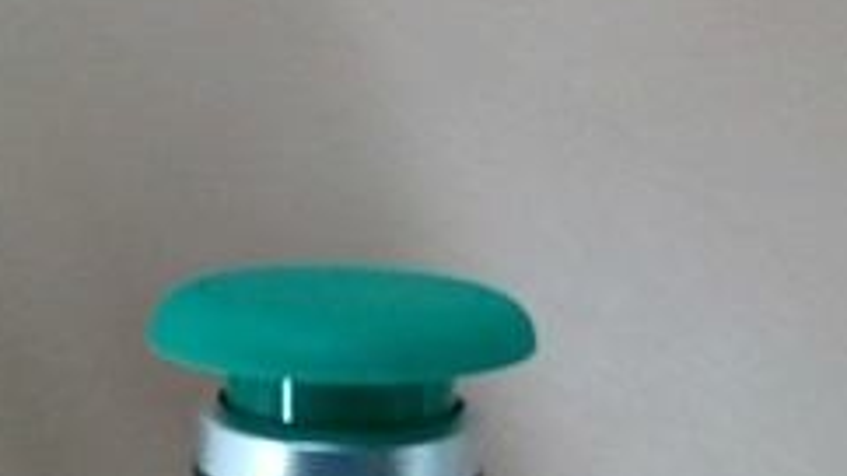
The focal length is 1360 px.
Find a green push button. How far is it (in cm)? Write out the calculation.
Location: (327, 348)
Endpoints: (155, 350), (533, 350)
Apparent size = 533 - 155 = 378 px
Real size ≈ 3.7 cm
Depth = focal length · real size / apparent size = 1360 · 3.7 / 378 = 13.3 cm
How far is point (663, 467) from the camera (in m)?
0.322
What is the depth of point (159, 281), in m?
0.328
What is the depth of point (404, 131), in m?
0.330
